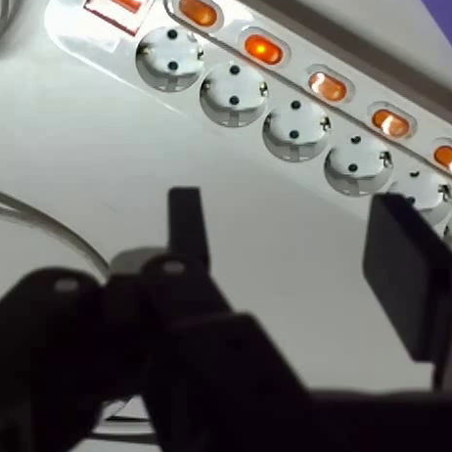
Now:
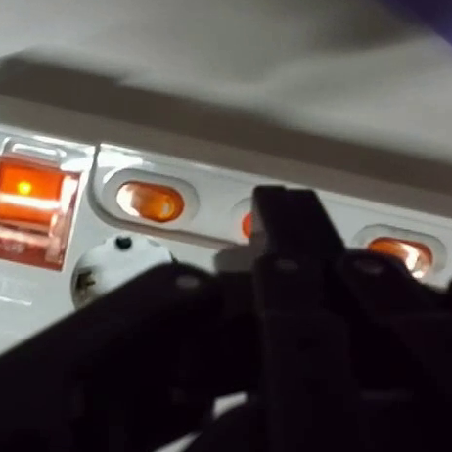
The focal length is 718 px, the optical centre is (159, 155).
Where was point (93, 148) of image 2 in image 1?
out of view
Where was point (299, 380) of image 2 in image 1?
on the gripper
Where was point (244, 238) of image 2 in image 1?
[244, 50]
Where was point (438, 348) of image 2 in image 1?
on the gripper
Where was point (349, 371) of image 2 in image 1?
on the gripper
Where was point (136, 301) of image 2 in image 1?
on the gripper
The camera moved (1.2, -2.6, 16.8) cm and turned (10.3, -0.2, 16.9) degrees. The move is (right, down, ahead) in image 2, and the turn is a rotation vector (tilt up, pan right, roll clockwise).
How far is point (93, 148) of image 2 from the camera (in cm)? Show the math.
In image 1: out of view, so can't triangulate
Estimated depth ≈ 22.7 cm
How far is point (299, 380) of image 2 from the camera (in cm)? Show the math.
In image 1: it moves with the camera, so can't triangulate
Estimated depth ≈ 9.0 cm
